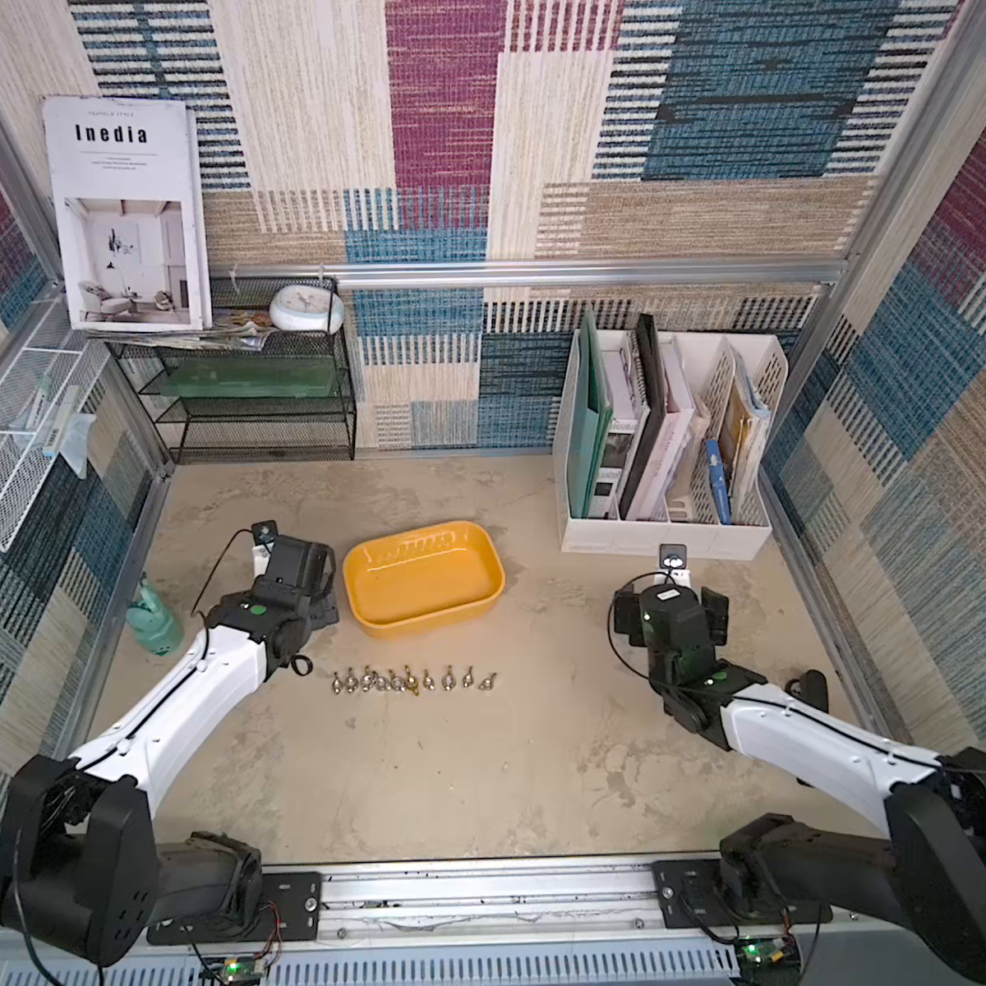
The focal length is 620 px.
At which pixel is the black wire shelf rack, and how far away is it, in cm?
(204, 389), 93.9 cm
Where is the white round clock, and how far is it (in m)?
(292, 306), 0.913 m
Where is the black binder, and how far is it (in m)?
(645, 325), 0.970 m
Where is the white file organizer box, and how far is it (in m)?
(662, 439), 0.881 m
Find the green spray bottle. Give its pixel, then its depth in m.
(158, 632), 0.929 m
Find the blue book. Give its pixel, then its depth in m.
(718, 475), 0.968 m
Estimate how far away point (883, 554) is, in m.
0.93
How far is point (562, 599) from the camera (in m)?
1.03
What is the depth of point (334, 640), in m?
0.98
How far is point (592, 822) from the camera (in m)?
0.81
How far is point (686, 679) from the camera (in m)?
0.68
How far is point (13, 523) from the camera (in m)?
0.70
